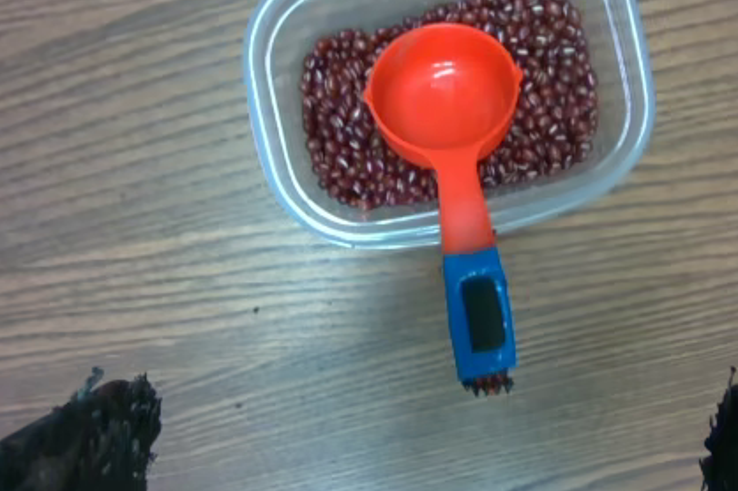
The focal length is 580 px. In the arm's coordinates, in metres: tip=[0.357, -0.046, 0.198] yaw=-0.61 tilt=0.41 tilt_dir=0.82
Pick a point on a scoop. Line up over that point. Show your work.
Scoop: pixel (442, 83)
Spot straight below the gripper: (418, 259)
Error right in the picture ~ 0.010 m
Error up in the picture ~ 0.085 m
Picture right, in the arm's axes = (cos(yaw), sin(yaw)) = (cos(-0.61), sin(-0.61)) = (0.820, -0.573)
Picture up, in the arm's axes = (-sin(yaw), cos(yaw)) = (0.573, 0.820)
Move = error right * picture right + error up * picture up = 0.010 * (0.820, -0.573) + 0.085 * (0.573, 0.820) = (0.057, 0.064) m
Goal = tip + move = (0.357, -0.046) + (0.057, 0.064) = (0.414, 0.018) m
Length of the move = sqrt(0.057**2 + 0.064**2) = 0.086 m
Lined up before moving (within 0.02 m)? 0.086 >= 0.02, so no
